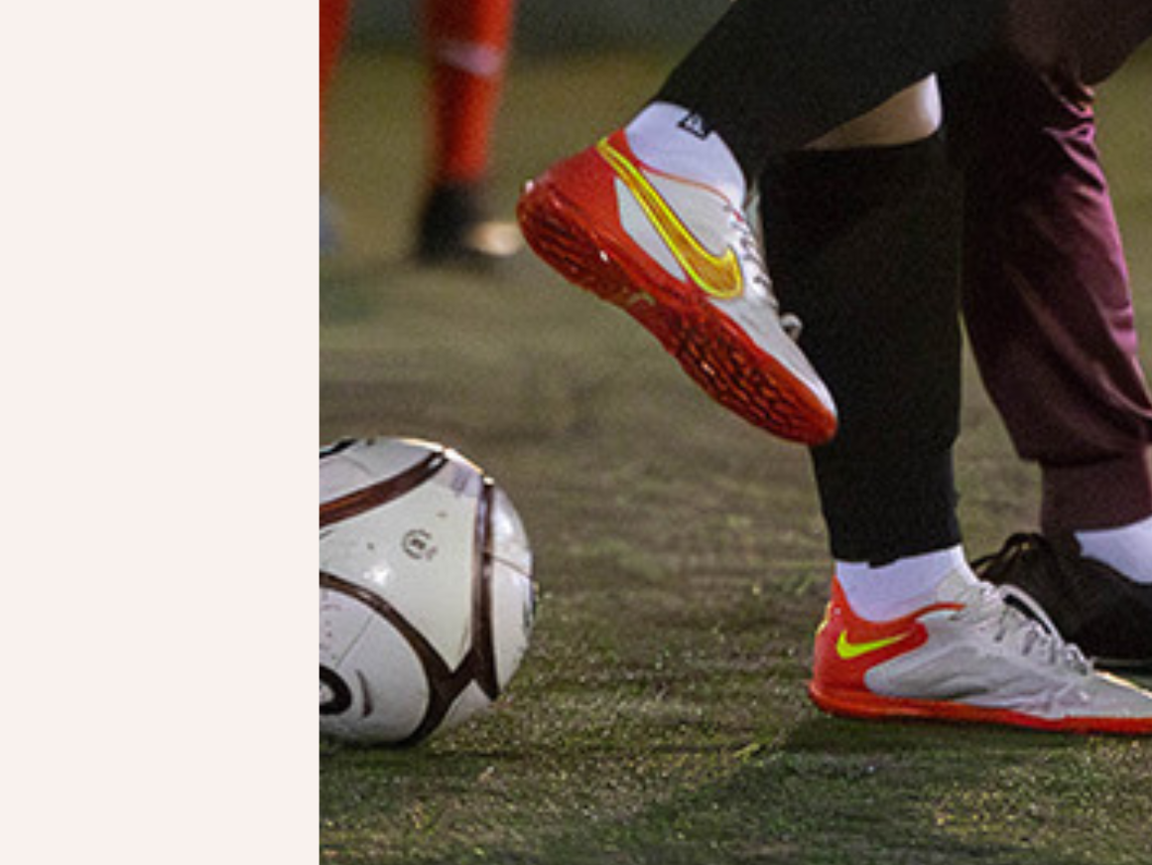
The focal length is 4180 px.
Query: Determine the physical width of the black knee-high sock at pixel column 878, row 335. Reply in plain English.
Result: A grasp on the black knee-high sock at pixel column 878, row 335 requires a jaw opening of about 0.12 m.
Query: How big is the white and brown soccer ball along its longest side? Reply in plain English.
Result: End to end, the white and brown soccer ball spans about 0.24 m.
